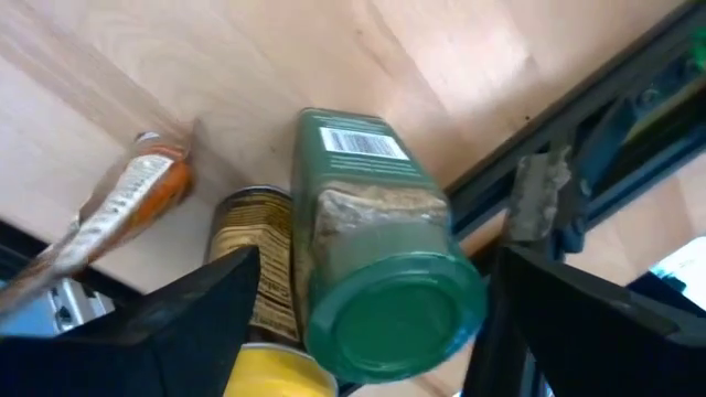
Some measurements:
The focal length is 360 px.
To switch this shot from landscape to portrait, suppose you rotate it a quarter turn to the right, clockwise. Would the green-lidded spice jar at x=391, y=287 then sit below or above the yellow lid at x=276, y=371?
below
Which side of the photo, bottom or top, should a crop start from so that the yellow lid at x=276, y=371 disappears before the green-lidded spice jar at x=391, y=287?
bottom
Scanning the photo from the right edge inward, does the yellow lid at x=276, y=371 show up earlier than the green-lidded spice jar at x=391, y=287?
no
